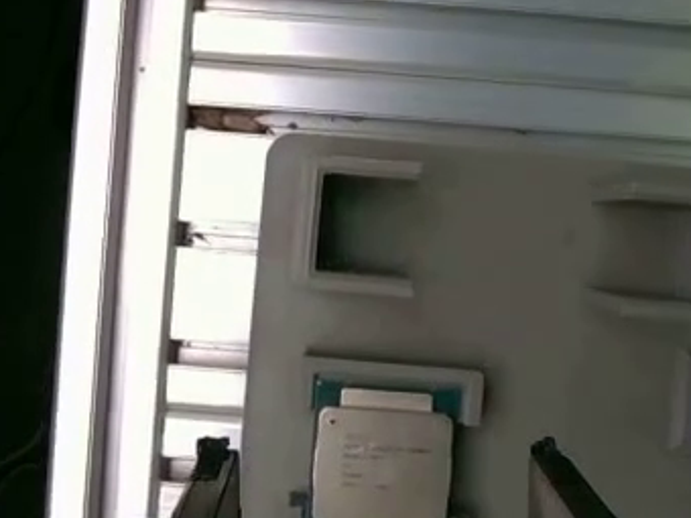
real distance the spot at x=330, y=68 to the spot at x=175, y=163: 6.2 cm
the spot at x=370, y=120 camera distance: 27.2 cm
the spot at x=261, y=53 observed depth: 26.9 cm
